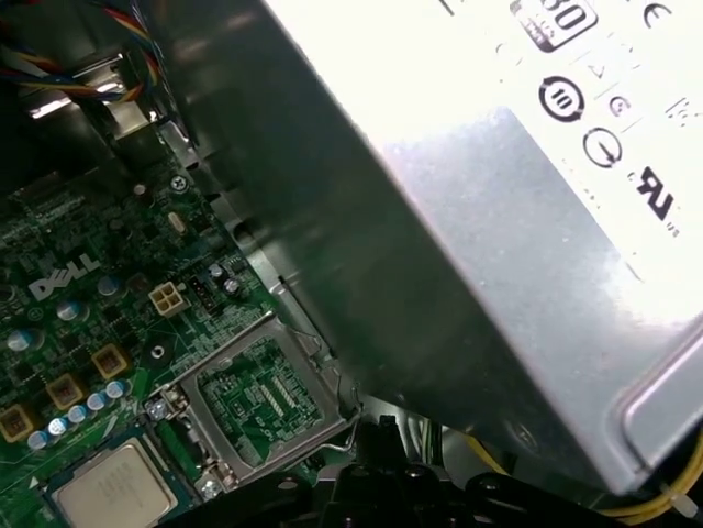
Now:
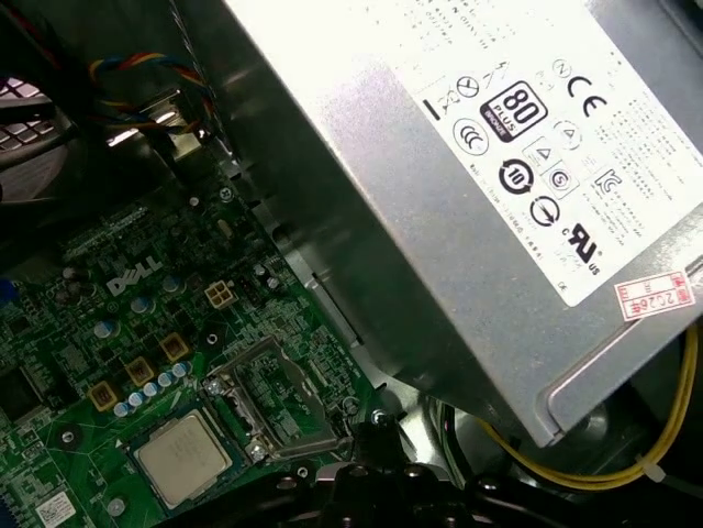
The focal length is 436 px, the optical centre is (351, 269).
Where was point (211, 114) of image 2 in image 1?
[157, 80]
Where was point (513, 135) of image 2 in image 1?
[555, 45]
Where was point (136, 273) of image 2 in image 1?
[67, 273]
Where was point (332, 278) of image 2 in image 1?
[302, 283]
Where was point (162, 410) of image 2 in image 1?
[92, 440]
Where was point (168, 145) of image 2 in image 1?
[108, 121]
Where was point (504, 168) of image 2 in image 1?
[545, 87]
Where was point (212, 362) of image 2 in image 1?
[157, 380]
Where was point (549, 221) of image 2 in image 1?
[609, 161]
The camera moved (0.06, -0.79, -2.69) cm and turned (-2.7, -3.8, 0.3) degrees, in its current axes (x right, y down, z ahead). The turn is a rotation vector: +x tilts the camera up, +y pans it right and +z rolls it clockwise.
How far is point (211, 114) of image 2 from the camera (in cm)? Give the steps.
Same point in image 1: (157, 80)
Lens distortion: small
Without the rotation = (157, 80) rotated by (2.7, 3.8, -0.3) degrees = (186, 62)
Parallax in y = 62 - 114 = -52 px
Pixels from centre = 62 - 269 = -207 px
Depth = (focal length × move down - pixels from centre × move ahead) / parallax = (436 × (-0.79) - (-207) × (-2.69)) / (-52) = (-344.44 - 556.83) / (-52) = -901.27 / (-52) = 17.3 cm
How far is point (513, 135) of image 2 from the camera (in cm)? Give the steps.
Same point in image 1: (555, 45)
Lens distortion: small
Without the rotation = (555, 45) rotated by (2.7, 3.8, -0.3) degrees = (596, 9)
Parallax in y = 9 - 135 = -126 px
Pixels from centre = 9 - 269 = -260 px
Depth = (focal length × move down - pixels from centre × move ahead) / parallax = (436 × (-0.79) - (-260) × (-2.69)) / (-126) = (-344.44 - 699.4) / (-126) = -1043.84 / (-126) = 8.3 cm
